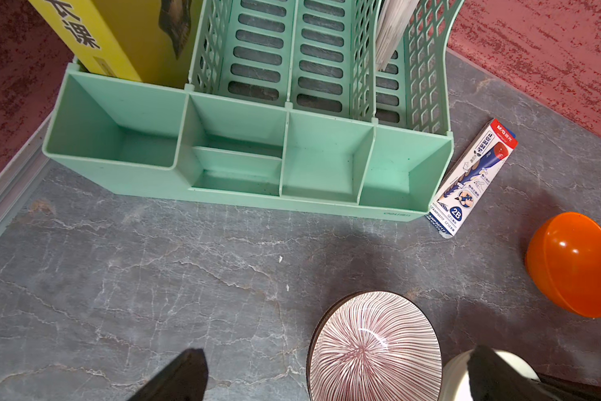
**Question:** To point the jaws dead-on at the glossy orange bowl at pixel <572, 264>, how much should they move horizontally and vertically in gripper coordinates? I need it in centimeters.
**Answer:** 30.8 cm to the right, 13.7 cm down

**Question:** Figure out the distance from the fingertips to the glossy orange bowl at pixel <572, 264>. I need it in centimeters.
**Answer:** about 40.3 cm

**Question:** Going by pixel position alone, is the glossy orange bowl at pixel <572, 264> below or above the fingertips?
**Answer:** above

